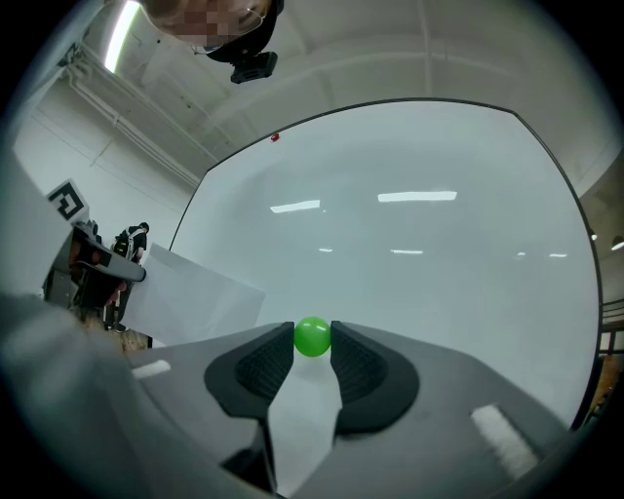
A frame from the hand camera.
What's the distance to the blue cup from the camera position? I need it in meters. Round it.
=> I don't see any blue cup in this image.
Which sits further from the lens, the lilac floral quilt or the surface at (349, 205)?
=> No lilac floral quilt in view, so I can't say.
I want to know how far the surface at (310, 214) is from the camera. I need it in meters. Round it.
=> That's 0.22m.
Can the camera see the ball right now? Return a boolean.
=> True
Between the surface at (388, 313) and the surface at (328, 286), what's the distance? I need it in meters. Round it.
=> Approximately 0.07m.
